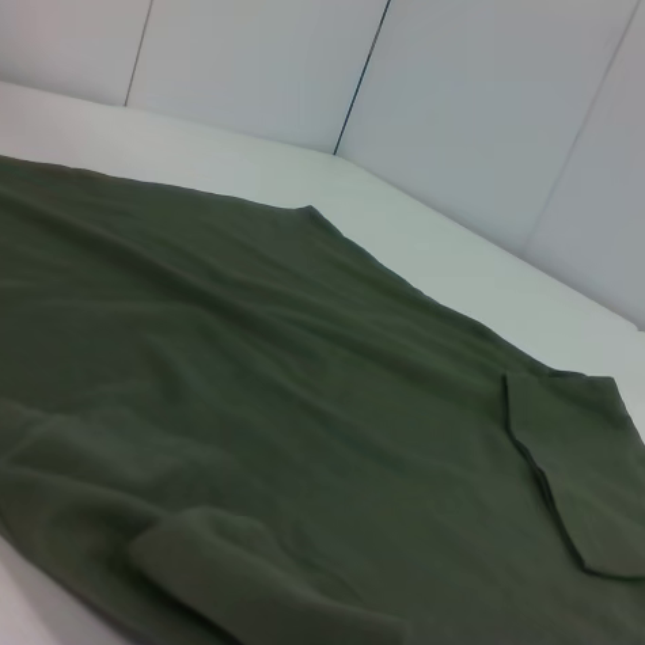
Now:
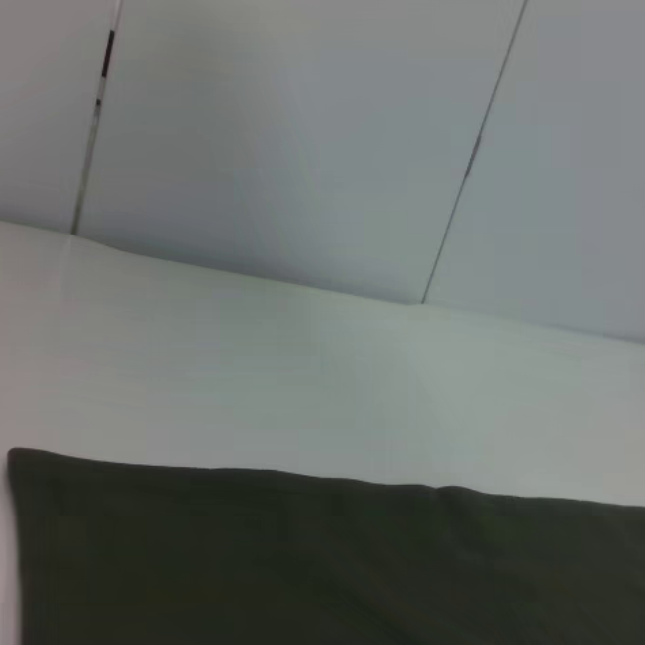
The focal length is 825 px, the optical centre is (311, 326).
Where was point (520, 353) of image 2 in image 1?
[211, 147]
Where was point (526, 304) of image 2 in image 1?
[216, 111]
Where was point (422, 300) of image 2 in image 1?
[124, 104]
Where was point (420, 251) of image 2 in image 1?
[119, 58]
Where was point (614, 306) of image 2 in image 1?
[288, 115]
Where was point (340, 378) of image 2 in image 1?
[56, 150]
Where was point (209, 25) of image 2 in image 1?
out of view
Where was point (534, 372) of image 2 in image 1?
[222, 159]
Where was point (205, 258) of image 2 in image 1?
out of view
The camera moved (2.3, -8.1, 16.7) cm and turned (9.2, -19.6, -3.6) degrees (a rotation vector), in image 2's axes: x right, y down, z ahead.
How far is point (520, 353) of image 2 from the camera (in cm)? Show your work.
Match in image 1: (211, 147)
Lens distortion: small
Without the rotation = (211, 147) rotated by (-9.2, 19.6, 3.6) degrees = (504, 284)
Shift in y = 284 - 353 = -69 px
Pixels from centre = 284 - 326 = -42 px
Depth = (focal length · move down - pixels from centre · move ahead) / shift = (825 · (-8.1) - (-42) · 16.7) / (-69) = (-6682.5 - (-701.4)) / (-69) = -5981.1 / (-69) = 86.7 cm
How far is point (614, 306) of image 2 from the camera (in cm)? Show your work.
Match in image 1: (288, 115)
Lens distortion: small
Without the rotation = (288, 115) rotated by (-9.2, 19.6, 3.6) degrees = (586, 254)
Shift in y = 254 - 306 = -52 px
Pixels from centre = 254 - 326 = -72 px
Depth = (focal length · move down - pixels from centre · move ahead) / shift = (825 · (-8.1) - (-72) · 16.7) / (-52) = (-6682.5 - (-1202.4)) / (-52) = -5480.1 / (-52) = 105.4 cm
